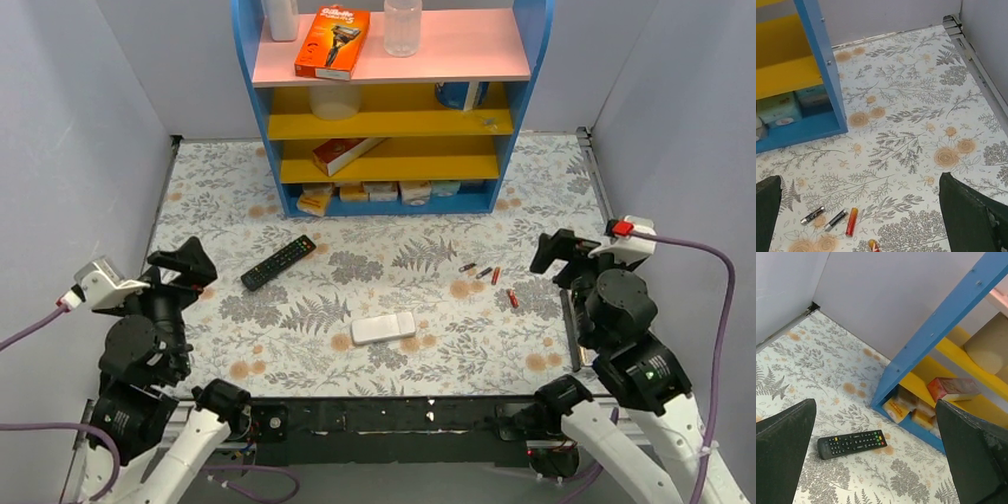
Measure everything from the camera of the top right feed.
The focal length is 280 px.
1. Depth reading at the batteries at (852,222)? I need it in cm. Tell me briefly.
I'd estimate 41.7 centimeters.
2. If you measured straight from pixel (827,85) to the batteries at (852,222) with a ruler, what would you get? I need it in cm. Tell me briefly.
Approximately 21.3 centimeters.
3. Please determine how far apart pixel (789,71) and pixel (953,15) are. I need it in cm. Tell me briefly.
Estimated: 47.0 centimeters.
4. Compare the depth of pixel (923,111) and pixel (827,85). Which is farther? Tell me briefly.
My answer is pixel (923,111).
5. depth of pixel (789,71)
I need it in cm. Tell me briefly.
Pixel (789,71) sits about 43.9 centimeters away.
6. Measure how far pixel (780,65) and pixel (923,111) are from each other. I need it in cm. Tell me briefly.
Straight line: 27.0 centimeters.
